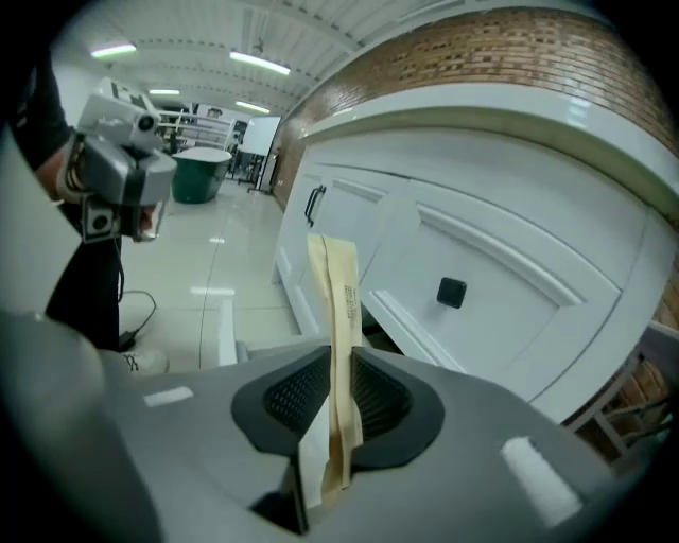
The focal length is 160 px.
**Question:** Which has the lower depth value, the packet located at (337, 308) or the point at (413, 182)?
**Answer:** the packet located at (337, 308)

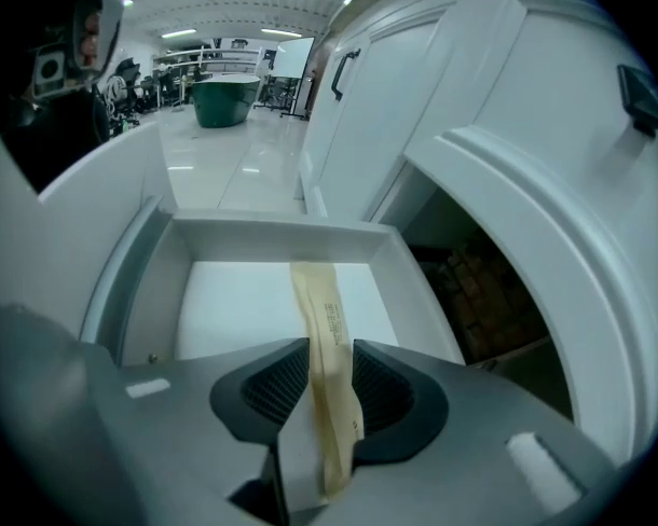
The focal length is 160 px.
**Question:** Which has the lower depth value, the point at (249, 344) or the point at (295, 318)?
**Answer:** the point at (249, 344)

